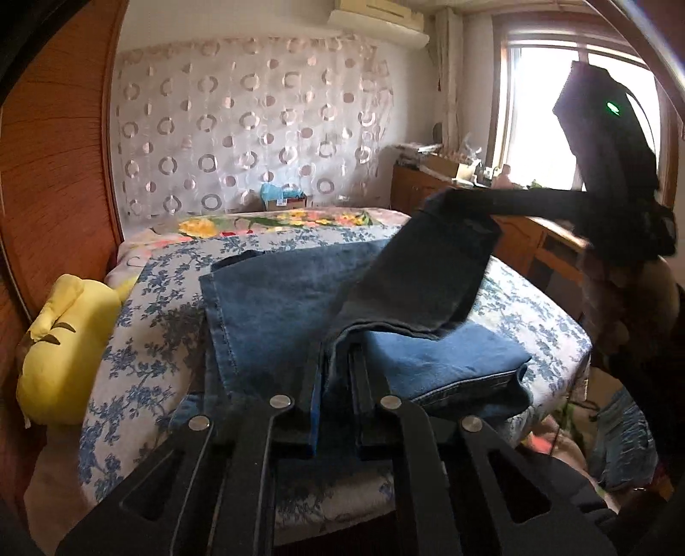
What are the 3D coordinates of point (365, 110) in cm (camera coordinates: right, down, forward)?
(24.4, -145.1, 182.9)

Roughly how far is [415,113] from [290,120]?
112.9cm

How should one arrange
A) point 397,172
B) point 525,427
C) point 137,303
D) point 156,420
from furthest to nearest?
point 397,172 → point 137,303 → point 525,427 → point 156,420

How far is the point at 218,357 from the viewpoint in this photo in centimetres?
20.6

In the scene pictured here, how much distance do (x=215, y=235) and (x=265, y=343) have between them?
1.027 m

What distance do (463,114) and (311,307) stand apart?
7.579 feet

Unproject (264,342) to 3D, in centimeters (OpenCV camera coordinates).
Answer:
(-6.3, 5.0, 22.5)

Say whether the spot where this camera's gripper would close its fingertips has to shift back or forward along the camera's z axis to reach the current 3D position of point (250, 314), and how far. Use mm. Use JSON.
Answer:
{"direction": "forward", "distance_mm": 116}

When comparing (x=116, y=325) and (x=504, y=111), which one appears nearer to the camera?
(x=116, y=325)

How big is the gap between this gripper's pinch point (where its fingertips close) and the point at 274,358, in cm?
9.9

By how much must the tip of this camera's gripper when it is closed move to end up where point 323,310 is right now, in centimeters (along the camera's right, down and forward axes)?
(-1.2, -1.1, 12.9)

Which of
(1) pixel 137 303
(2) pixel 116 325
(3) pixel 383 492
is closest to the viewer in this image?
(3) pixel 383 492

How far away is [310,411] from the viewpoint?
7.5 centimetres

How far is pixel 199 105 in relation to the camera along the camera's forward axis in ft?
4.613

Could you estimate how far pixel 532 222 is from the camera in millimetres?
1128

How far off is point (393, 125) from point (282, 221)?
58.19 inches

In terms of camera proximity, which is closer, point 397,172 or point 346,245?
point 346,245

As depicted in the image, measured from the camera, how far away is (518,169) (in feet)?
4.844

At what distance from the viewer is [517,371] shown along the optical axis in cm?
18.1

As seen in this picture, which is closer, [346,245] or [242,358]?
[242,358]

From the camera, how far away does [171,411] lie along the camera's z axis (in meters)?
0.176

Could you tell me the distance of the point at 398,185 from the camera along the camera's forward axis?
2178mm

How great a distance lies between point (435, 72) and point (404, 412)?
9.159ft

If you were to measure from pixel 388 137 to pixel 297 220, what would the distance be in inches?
52.54

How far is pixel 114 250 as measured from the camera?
2.816ft

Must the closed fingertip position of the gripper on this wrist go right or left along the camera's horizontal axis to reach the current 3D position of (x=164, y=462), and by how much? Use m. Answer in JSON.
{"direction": "left", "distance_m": 0.044}

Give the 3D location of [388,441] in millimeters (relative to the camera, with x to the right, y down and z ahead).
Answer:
(15, 44, 65)
